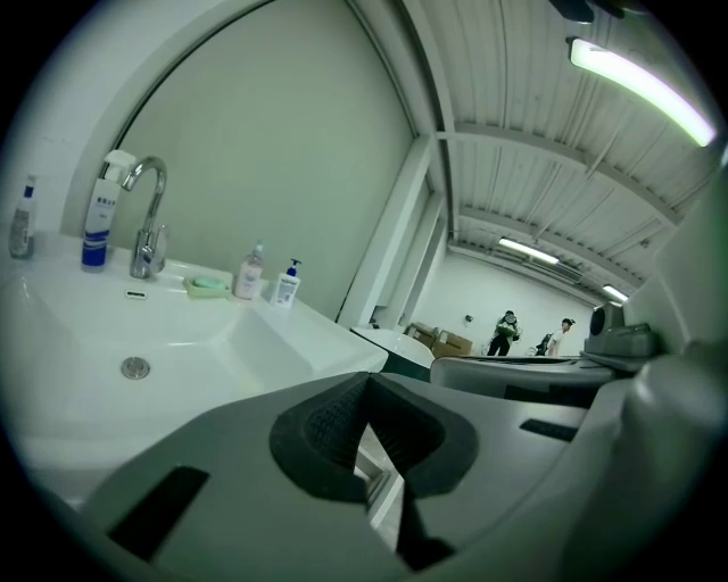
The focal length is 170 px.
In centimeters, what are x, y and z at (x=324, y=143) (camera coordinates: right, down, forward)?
(-21.2, -77.0, 72.5)

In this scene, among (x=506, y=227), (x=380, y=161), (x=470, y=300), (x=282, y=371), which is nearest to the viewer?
(x=282, y=371)

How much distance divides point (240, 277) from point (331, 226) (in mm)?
711

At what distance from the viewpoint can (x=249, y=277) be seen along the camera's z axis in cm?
45.9

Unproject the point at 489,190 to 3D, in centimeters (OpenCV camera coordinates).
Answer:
(189.7, -152.9, 205.9)

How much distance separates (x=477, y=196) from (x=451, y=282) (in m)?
2.19

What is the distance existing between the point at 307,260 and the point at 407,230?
1.53 meters

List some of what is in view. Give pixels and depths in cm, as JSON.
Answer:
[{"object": "green soap dish", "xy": [207, 284], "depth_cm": 34.4}]

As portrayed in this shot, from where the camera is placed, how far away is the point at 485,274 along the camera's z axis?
3.74 metres

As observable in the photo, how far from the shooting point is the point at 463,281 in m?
3.92

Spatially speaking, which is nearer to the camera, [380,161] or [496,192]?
[380,161]

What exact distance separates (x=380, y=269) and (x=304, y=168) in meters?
0.94

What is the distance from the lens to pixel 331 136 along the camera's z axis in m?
0.73

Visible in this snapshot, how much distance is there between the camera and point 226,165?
44.2cm

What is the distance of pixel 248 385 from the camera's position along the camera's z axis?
0.996 feet

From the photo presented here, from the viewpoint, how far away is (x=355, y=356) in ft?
1.28

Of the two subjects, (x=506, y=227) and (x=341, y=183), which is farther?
(x=506, y=227)

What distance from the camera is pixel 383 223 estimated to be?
4.740 ft
